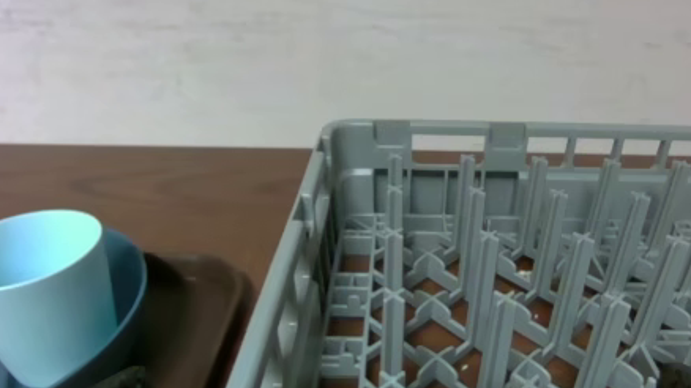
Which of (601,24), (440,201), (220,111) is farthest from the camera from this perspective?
(220,111)

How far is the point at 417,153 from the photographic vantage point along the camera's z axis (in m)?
0.47

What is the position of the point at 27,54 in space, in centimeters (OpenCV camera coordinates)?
(-35.0, -15.4, 60.9)

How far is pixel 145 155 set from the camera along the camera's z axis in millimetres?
623

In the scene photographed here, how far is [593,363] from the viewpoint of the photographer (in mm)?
242

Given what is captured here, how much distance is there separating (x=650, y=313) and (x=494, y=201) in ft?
0.53

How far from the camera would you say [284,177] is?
1.836ft

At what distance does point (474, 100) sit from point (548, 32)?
0.10 m

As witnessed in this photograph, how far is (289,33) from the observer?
0.57 metres

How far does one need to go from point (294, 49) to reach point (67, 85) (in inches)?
10.55

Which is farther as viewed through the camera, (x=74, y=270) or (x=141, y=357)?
(x=141, y=357)

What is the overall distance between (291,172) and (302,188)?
257mm

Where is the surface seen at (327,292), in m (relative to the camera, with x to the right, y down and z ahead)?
(-0.012, 0.068, 0.350)

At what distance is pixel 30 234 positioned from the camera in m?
0.31

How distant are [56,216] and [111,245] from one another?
4.9 cm

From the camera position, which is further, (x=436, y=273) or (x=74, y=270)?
(x=436, y=273)

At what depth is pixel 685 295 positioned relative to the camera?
0.34 metres

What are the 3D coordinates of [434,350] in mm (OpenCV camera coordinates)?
(57, 99, 315)

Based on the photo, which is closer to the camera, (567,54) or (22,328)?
(22,328)

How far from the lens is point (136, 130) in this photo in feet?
2.09

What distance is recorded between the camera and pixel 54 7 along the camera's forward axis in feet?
1.91

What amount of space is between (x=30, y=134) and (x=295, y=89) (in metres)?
0.33

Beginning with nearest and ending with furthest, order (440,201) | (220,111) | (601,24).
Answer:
(440,201) < (601,24) < (220,111)
